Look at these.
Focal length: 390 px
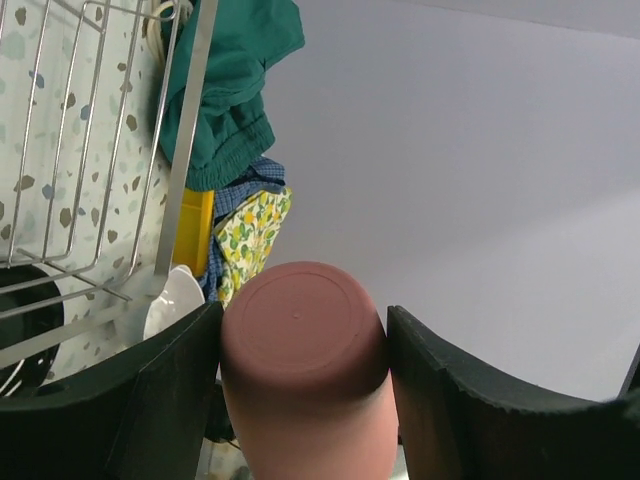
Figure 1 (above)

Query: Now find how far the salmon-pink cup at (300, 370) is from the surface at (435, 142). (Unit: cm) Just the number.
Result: 78.4
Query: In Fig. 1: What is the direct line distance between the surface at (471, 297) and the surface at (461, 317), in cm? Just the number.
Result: 5.2
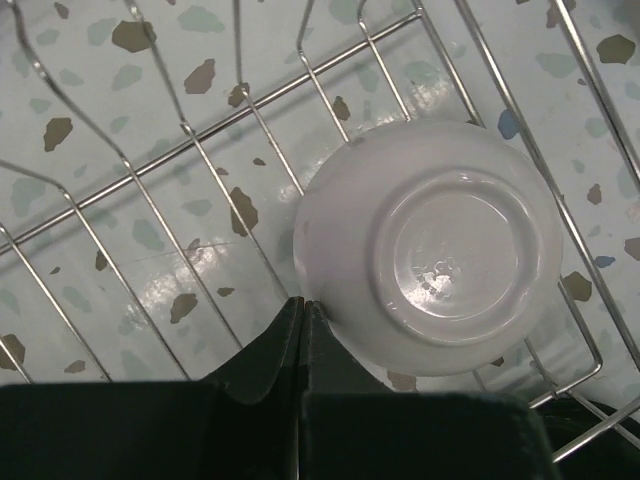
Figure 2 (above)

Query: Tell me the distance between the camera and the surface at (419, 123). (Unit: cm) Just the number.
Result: 13.5
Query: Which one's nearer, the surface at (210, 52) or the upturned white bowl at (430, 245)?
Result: upturned white bowl at (430, 245)
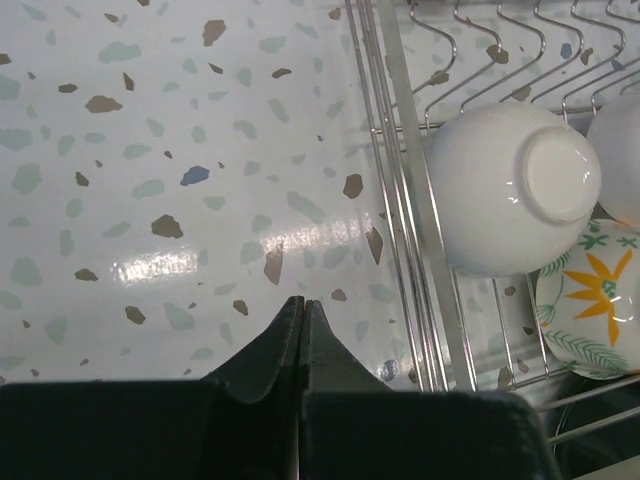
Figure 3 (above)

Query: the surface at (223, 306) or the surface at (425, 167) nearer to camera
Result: surface at (425, 167)
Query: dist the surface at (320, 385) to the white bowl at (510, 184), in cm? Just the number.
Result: 18.0
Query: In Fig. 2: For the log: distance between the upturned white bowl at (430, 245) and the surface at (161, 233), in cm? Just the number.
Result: 14.2
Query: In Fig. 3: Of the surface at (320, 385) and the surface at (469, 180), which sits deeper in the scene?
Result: surface at (469, 180)
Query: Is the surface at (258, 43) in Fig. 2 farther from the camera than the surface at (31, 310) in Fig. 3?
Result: No.
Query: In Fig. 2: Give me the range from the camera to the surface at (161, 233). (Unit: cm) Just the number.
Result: 20.1
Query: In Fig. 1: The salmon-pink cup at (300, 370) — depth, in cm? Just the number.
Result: 11.9
